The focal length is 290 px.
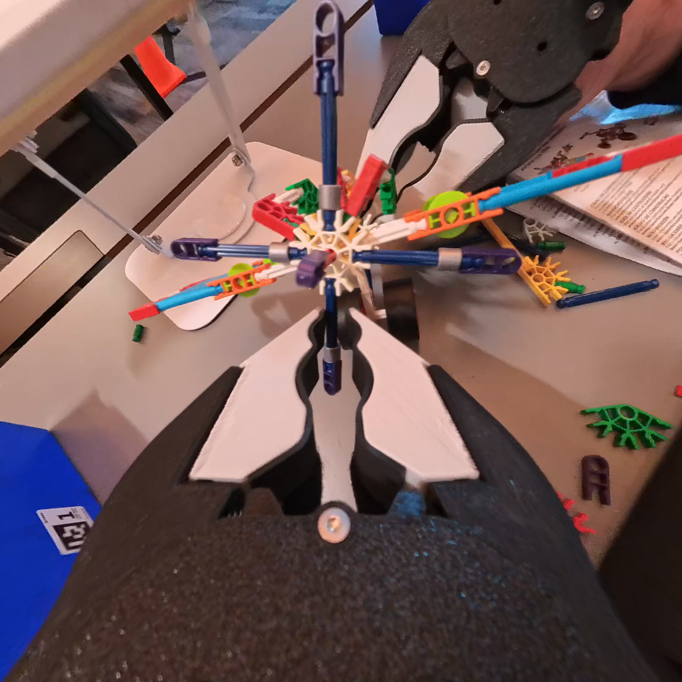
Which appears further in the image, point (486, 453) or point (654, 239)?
point (654, 239)

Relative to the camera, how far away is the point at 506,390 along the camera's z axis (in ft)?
0.600

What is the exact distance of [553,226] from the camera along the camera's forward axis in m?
0.212

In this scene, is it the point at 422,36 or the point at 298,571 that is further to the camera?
the point at 422,36

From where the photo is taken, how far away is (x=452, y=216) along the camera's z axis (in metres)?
0.117

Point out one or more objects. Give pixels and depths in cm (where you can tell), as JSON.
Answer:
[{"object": "bench", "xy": [480, 369], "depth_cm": 19.2}, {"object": "green fan connector", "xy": [627, 426], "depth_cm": 15.5}, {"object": "dark blue rod", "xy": [331, 324]}, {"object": "white snowflake hub", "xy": [334, 245], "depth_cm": 12.3}]

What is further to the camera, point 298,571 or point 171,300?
point 171,300

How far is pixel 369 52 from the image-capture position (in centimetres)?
37.3

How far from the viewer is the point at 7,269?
40.8cm

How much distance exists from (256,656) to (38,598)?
0.191m

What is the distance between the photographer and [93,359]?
0.956ft

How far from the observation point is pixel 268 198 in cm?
14.4

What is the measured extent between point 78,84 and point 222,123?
290mm

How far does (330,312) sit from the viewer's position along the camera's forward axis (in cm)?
13.5

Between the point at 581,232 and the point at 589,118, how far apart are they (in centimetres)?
10.3

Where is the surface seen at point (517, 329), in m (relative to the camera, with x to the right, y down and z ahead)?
(0.120, -0.008, 0.195)

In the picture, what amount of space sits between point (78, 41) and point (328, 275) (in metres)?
0.186

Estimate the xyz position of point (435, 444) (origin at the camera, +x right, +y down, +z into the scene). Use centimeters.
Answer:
(2.3, 2.5, 6.9)
